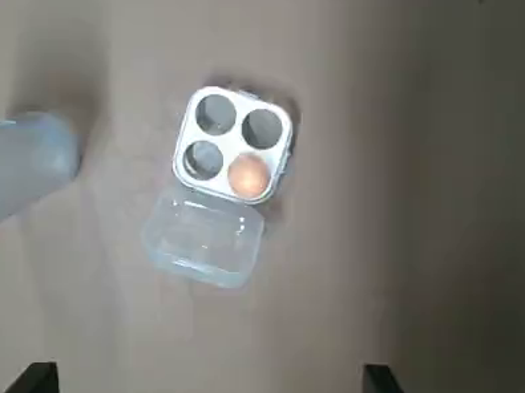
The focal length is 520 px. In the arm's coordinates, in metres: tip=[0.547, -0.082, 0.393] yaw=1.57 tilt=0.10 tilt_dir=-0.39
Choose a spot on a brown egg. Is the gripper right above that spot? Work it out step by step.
Brown egg: at (246, 171)
Going straight down, the gripper lands at: (253, 178)
Gap right in the image: about -0.007 m
Gap up in the image: about 0.006 m
Image right, in the arm's axes = (cos(yaw), sin(yaw)) = (cos(1.57), sin(1.57)) = (0.001, 1.000)
Image up, in the arm's axes = (-sin(yaw), cos(yaw)) = (-1.000, 0.001)
Move = gap right * image right + gap up * image up = -0.007 * (0.001, 1.000) + 0.006 * (-1.000, 0.001) = (-0.006, -0.007) m
Target = tip + move = (0.547, -0.082) + (-0.006, -0.007) = (0.541, -0.089) m
Length of the move = sqrt((-0.006)^2 + (-0.007)^2) = 0.009 m
Lined up (within 0.02 m)? 0.009 < 0.02, so yes
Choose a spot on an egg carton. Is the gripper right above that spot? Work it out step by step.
Egg carton: at (229, 124)
Going straight down, the gripper lands at: (253, 178)
Gap right in the image: about -0.025 m
Gap up in the image: about 0.049 m
Image right, in the arm's axes = (cos(yaw), sin(yaw)) = (cos(1.57), sin(1.57)) = (0.001, 1.000)
Image up, in the arm's axes = (-sin(yaw), cos(yaw)) = (-1.000, 0.001)
Move = gap right * image right + gap up * image up = -0.025 * (0.001, 1.000) + 0.049 * (-1.000, 0.001) = (-0.049, -0.025) m
Target = tip + move = (0.547, -0.082) + (-0.049, -0.025) = (0.498, -0.107) m
Length of the move = sqrt((-0.049)^2 + (-0.025)^2) = 0.055 m
Lined up (within 0.02 m)? 0.055 >= 0.02, so no
